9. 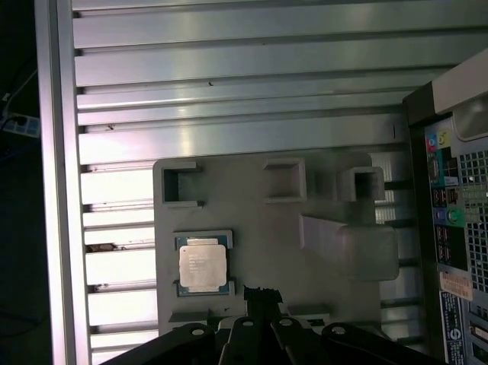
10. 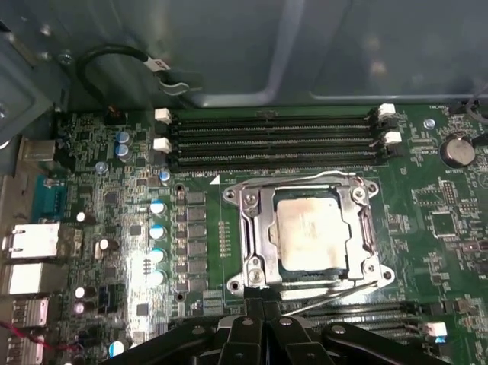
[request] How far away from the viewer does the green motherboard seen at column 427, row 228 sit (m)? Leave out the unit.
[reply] 0.198
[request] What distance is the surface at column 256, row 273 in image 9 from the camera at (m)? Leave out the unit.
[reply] 0.294
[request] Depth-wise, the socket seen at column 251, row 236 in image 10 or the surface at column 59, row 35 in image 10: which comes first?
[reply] surface at column 59, row 35 in image 10
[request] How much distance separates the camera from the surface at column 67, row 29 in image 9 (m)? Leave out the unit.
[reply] 0.304
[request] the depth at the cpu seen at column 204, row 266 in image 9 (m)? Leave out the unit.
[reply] 0.278
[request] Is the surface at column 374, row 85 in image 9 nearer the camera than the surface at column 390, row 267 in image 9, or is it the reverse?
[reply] surface at column 390, row 267 in image 9
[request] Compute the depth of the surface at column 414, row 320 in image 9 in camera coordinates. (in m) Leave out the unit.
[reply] 0.302
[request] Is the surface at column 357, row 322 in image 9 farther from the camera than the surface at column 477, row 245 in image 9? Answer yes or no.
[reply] yes
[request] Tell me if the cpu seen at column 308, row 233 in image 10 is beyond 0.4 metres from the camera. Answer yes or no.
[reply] no
